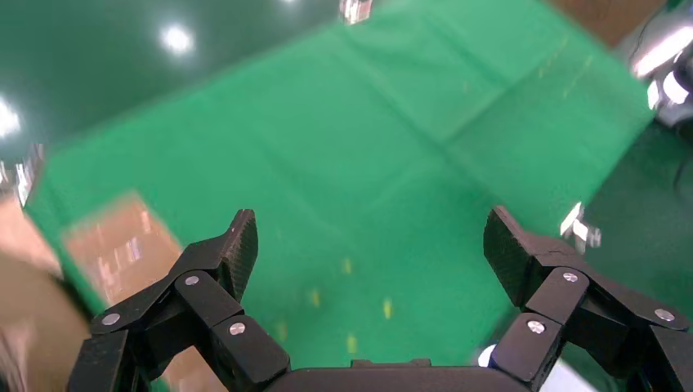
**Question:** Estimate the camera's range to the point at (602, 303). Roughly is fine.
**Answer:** 10 centimetres, roughly.

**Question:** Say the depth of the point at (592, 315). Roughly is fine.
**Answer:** The depth is 10 centimetres.

